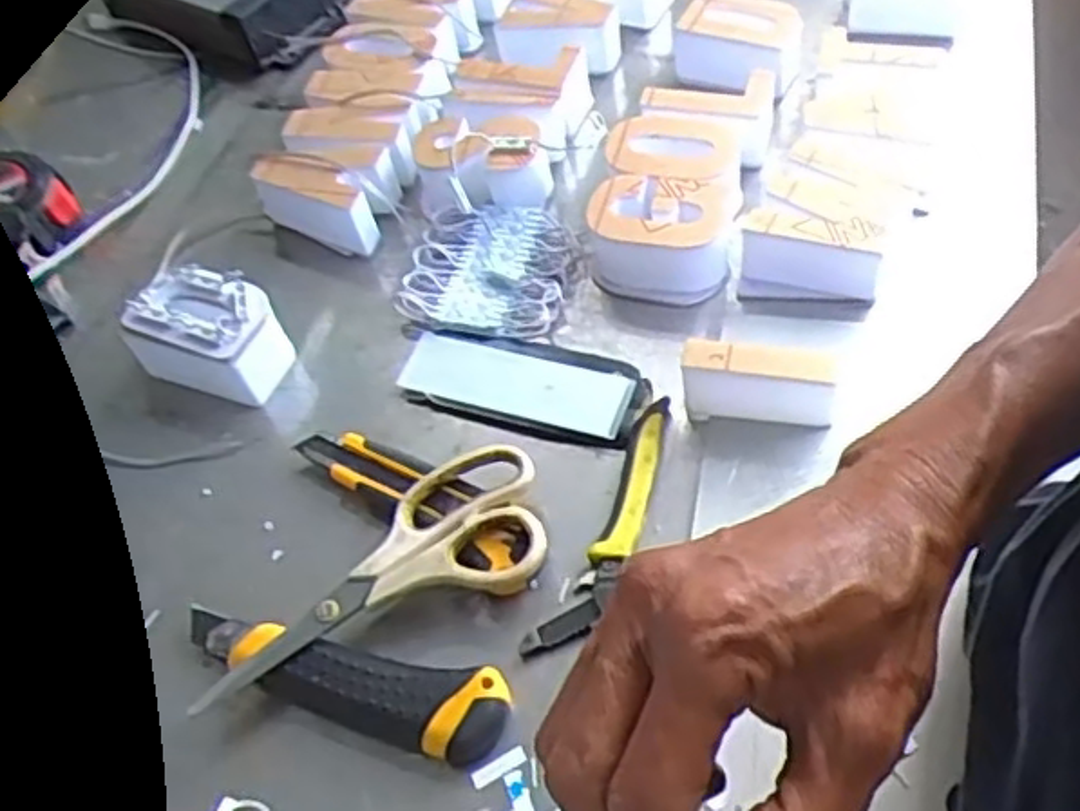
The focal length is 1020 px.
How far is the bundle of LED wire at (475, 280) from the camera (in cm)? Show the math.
Opposite edges: (405, 272), (574, 272)
Physical span across the view ≈ 10.6 cm
Span in the image = 574 - 405 = 169 px
Distance from the camera = focal length · physical span / span in the image = 1020 · 10.6 / 169 = 64.0 cm
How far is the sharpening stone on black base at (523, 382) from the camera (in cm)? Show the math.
Opposite edges: (405, 360), (638, 411)
Physical span across the view ≈ 13.6 cm
Span in the image = √((638 - 405)² + (411 - 360)²) = 239 px
Distance from the camera = focal length · physical span / span in the image = 1020 · 13.6 / 239 = 58.0 cm
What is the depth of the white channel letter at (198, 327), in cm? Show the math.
Opposite edges: (124, 306), (295, 361)
Physical span across the view ≈ 10.7 cm
Span in the image = √((295 - 124)² + (361 - 306)²) = 180 px
Distance from the camera = focal length · physical span / span in the image = 1020 · 10.7 / 180 = 60.6 cm
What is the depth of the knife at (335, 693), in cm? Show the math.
Opposite edges: (192, 642), (511, 707)
Physical span across the view ≈ 15.4 cm
Span in the image = √((511 - 192)² + (707 - 642)²) = 326 px
Distance from the camera = focal length · physical span / span in the image = 1020 · 15.4 / 326 = 48.2 cm
